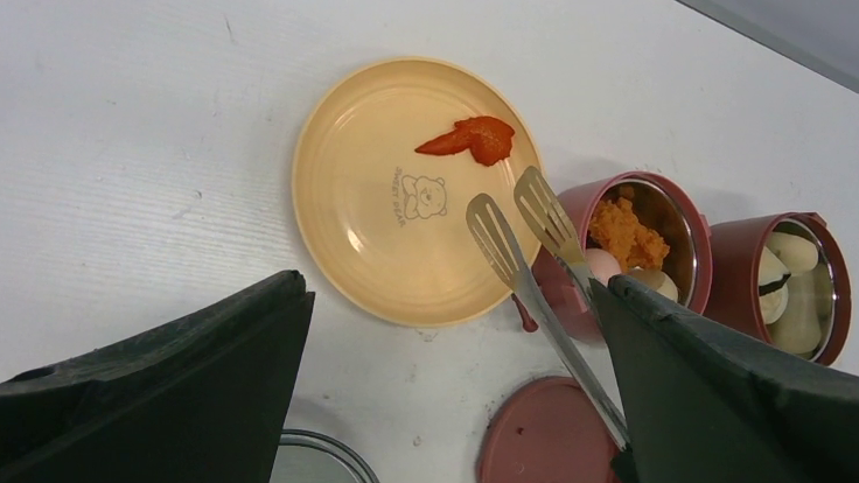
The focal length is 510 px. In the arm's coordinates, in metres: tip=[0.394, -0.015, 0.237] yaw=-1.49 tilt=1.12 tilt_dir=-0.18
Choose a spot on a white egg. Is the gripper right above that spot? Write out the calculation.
White egg: pixel (600, 257)
Spot straight below the gripper: (313, 296)
Error right in the image ≈ 0.220 m
Error up in the image ≈ 0.035 m
Image right, in the arm's axes = (cos(yaw), sin(yaw)) = (cos(-1.49), sin(-1.49)) = (0.081, -0.997)
Image up, in the arm's axes = (-sin(yaw), cos(yaw)) = (0.997, 0.081)
Move = error right · image right + error up · image up = 0.220 · (0.081, -0.997) + 0.035 · (0.997, 0.081) = (0.053, -0.217) m
Target = tip + move = (0.394, -0.015) + (0.053, -0.217) = (0.447, -0.232) m
Length of the move = √(0.053² + (-0.217)²) = 0.223 m
Lined up (within 0.02 m)? 0.223 ≥ 0.02, so no
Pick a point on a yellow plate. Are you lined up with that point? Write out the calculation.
Yellow plate: pixel (381, 195)
Spot straight below the gripper: (313, 296)
Error right in the image ≈ 0.043 m
Error up in the image ≈ 0.076 m
Image right, in the arm's axes = (cos(yaw), sin(yaw)) = (cos(-1.49), sin(-1.49)) = (0.081, -0.997)
Image up, in the arm's axes = (-sin(yaw), cos(yaw)) = (0.997, 0.081)
Move = error right · image right + error up · image up = 0.043 · (0.081, -0.997) + 0.076 · (0.997, 0.081) = (0.079, -0.037) m
Target = tip + move = (0.394, -0.015) + (0.079, -0.037) = (0.473, -0.052) m
Length of the move = √(0.079² + (-0.037)²) = 0.087 m
Lined up (within 0.02 m)? 0.087 ≥ 0.02, so no
